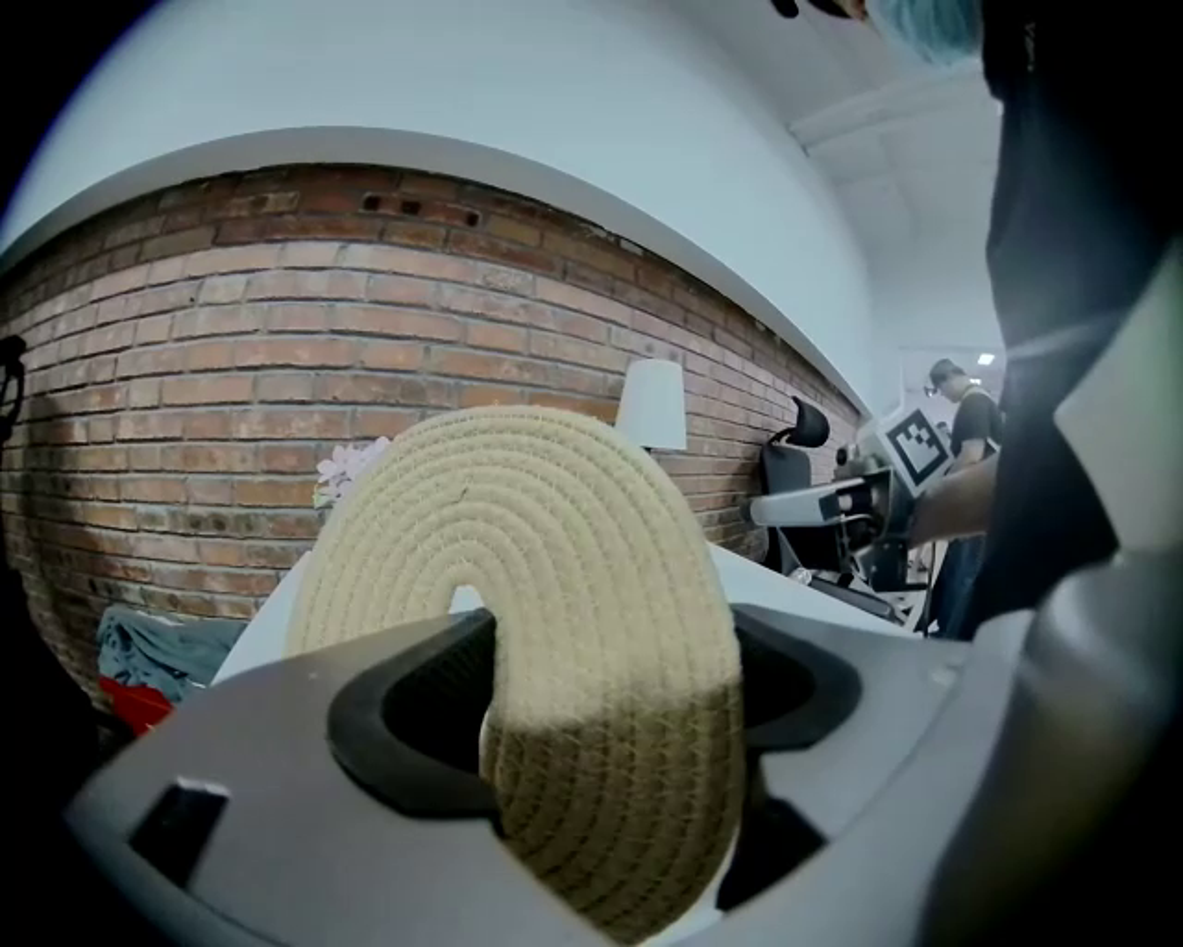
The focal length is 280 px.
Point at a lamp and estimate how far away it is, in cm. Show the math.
Location: (651, 415)
Opposite edges: (620, 405), (684, 405)
Size in the image = 684 - 620 = 64 px
Real size: about 13.3 cm
Depth = focal length * real size / size in the image = 280 * 13.3 / 64 = 58.2 cm
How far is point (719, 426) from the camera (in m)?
0.854
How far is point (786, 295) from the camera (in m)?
0.730
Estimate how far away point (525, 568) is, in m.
0.090
